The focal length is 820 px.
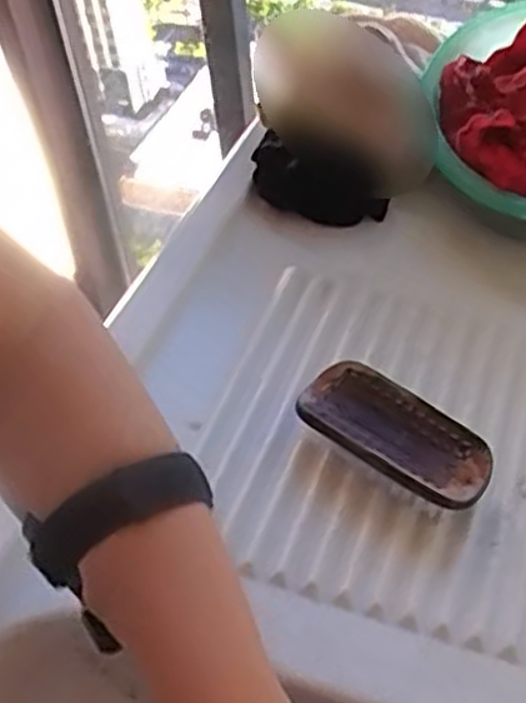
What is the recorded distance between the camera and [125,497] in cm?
31.0

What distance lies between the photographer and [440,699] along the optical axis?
0.41m

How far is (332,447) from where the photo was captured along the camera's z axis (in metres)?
0.51

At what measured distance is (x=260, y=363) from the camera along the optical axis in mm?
641

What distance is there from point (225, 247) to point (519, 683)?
414 millimetres

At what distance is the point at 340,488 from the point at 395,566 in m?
0.06

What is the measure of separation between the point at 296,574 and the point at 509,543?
128 mm

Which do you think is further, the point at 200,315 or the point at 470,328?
the point at 200,315

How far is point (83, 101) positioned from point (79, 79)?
0.089ft

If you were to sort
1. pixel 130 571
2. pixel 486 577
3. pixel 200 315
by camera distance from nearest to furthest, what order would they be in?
1. pixel 130 571
2. pixel 486 577
3. pixel 200 315

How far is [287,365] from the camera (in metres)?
0.63

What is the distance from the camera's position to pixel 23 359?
321mm

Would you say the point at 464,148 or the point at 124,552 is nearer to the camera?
the point at 124,552

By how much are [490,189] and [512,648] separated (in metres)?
0.33

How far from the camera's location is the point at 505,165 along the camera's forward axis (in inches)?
23.60

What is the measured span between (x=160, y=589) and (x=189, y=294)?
1.309 feet

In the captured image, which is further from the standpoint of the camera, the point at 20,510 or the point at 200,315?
the point at 200,315

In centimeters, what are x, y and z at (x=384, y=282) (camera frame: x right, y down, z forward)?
(9.4, -5.2, 62.7)

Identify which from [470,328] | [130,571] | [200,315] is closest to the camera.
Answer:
[130,571]

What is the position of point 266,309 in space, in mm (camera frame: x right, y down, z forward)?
(5, -31, 651)

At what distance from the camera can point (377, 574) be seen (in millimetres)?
454

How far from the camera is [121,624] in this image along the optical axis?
1.038 ft

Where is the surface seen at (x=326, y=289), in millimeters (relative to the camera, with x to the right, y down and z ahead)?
(50, -46, 632)
